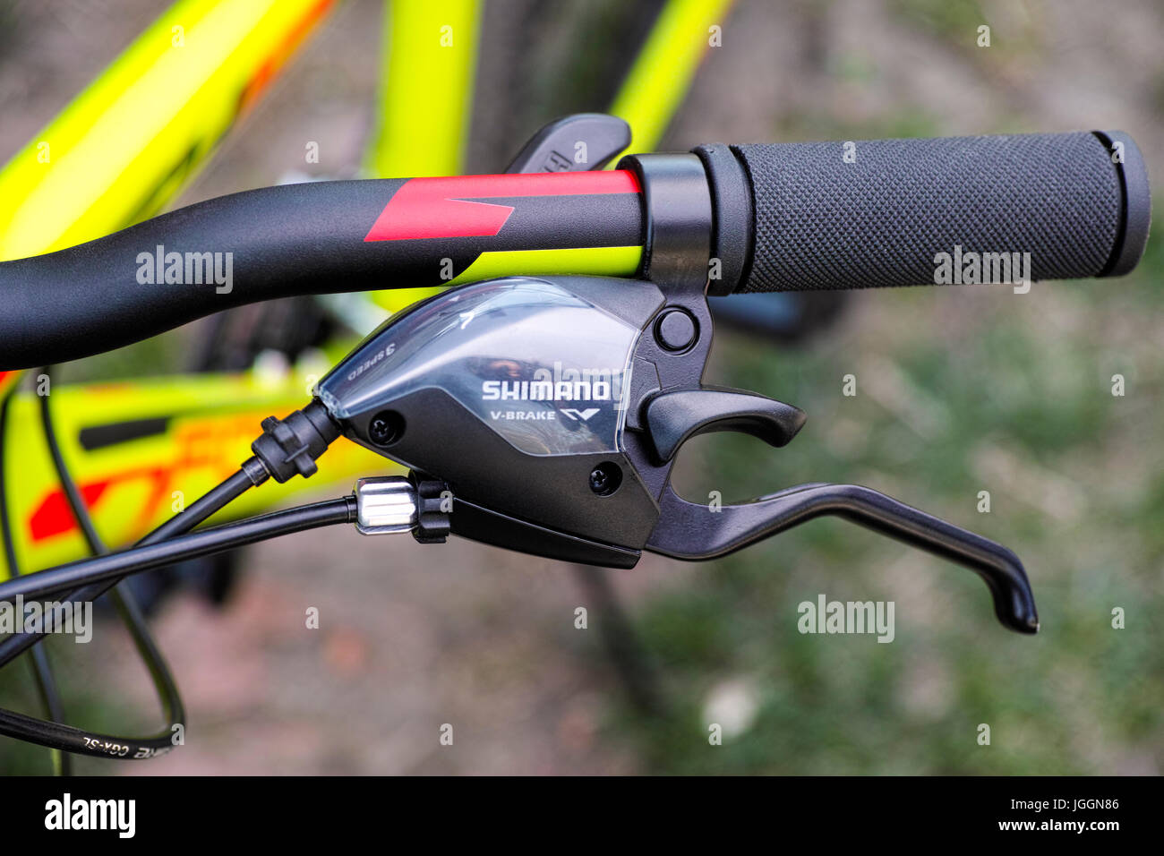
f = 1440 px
Relative to the camera, the shimano brake lever near (601, 407) sits at a depth of 12 inches.
The grip end cap is at a depth of 13 inches.
Along the camera's viewing axis, the clear plastic shifter cover is 12 inches out.
The camera's distance to the silver barrel adjuster nut comes out to 12 inches.
